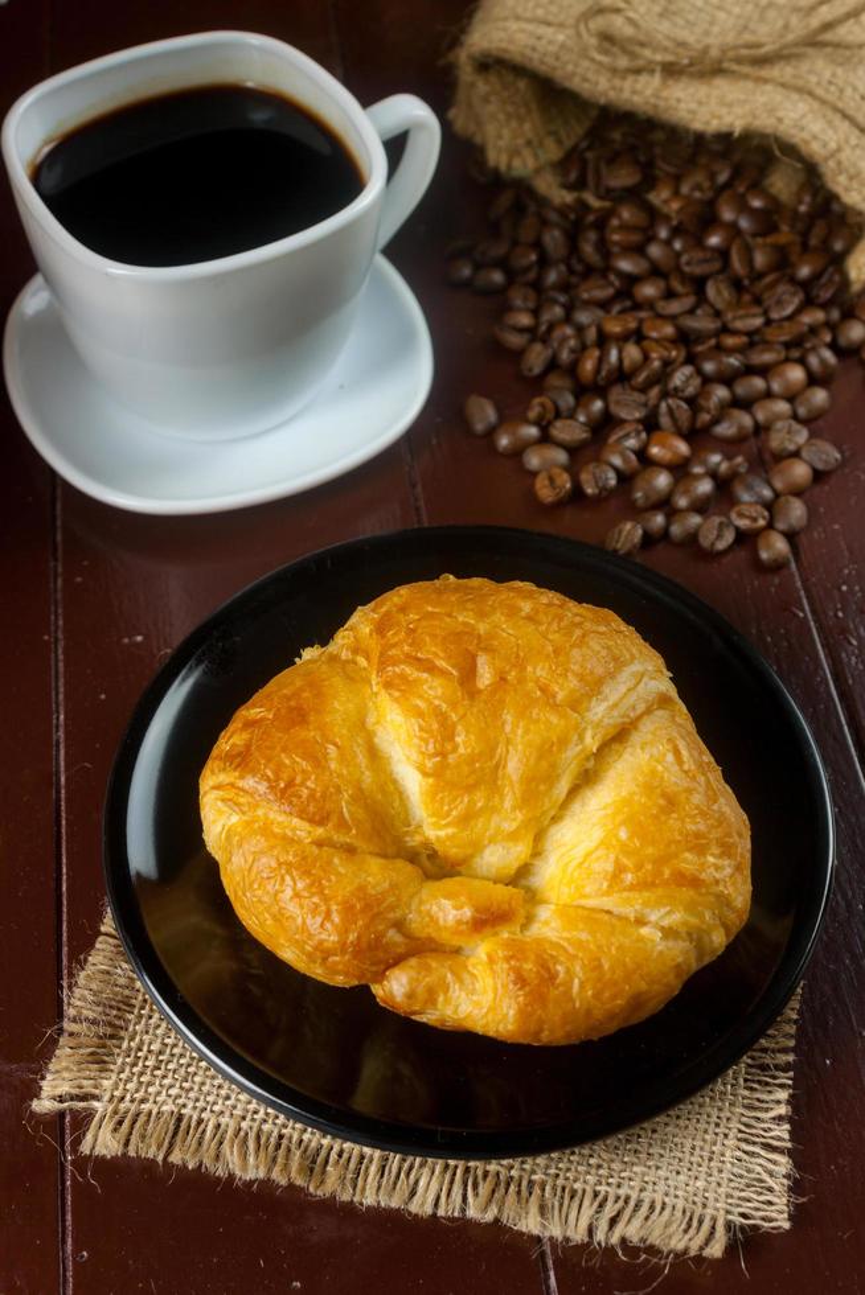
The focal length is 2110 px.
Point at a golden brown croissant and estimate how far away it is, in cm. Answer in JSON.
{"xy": [479, 814], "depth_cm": 47.2}
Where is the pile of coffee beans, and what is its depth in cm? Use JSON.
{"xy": [669, 336], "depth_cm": 62.1}
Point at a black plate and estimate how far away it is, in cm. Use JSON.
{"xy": [381, 1045], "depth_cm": 48.0}
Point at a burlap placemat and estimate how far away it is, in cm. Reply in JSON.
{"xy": [525, 1193], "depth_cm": 49.3}
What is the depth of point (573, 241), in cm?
64.7
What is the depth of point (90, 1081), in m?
0.503
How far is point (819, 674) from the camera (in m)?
0.571
